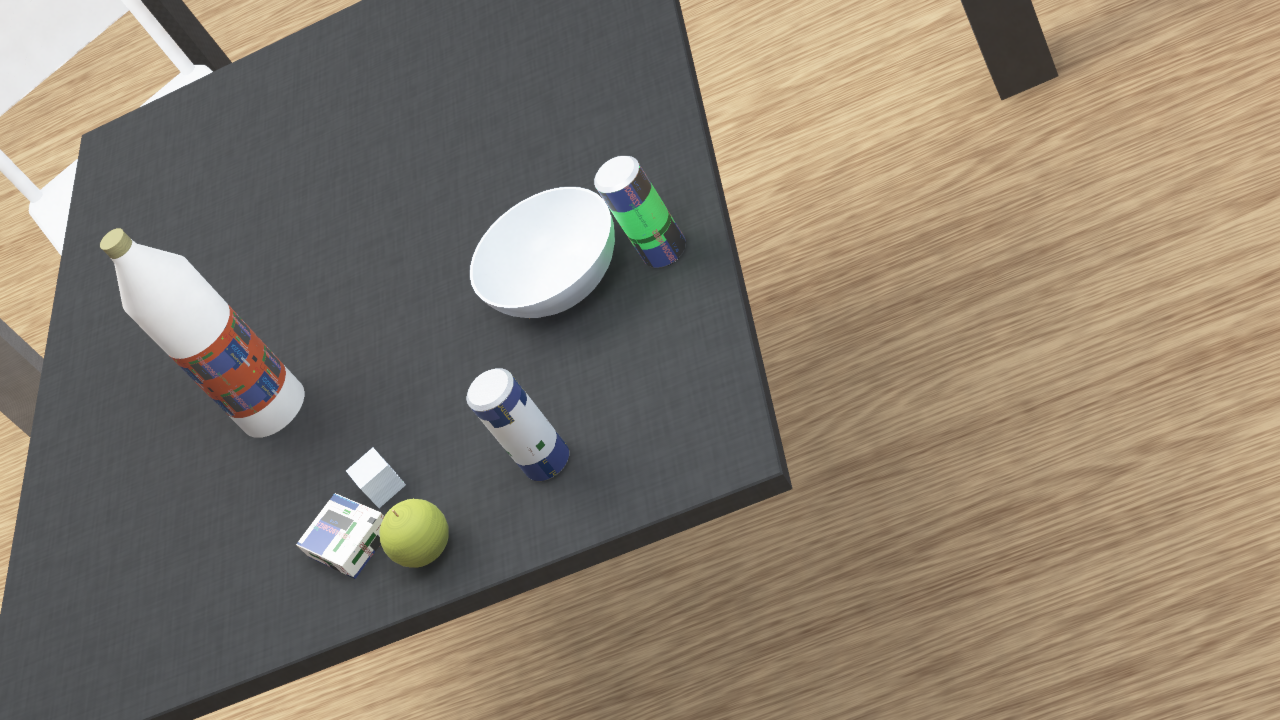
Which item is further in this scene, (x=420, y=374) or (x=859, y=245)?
(x=859, y=245)

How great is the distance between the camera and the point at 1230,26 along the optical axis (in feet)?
9.742

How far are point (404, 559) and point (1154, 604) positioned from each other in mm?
1091

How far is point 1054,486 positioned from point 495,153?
3.116 feet

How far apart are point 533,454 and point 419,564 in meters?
0.164

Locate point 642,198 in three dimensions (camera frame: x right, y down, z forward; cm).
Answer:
(0.3, -17.3, 190.1)

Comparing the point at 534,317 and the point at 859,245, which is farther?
the point at 859,245

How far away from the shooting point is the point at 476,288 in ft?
6.539

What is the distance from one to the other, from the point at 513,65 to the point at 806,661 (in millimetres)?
942

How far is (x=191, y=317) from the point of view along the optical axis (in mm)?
1955

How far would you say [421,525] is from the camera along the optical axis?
5.921ft

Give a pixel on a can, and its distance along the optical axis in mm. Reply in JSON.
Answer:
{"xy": [518, 424], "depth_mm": 1780}

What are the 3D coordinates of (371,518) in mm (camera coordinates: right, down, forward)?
(-286, 169, 1885)

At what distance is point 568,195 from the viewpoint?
2.041m

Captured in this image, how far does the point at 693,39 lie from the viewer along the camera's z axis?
141.53 inches

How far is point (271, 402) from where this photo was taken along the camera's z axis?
2.062 metres

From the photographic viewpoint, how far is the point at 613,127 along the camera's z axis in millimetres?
2173

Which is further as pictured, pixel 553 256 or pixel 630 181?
pixel 553 256
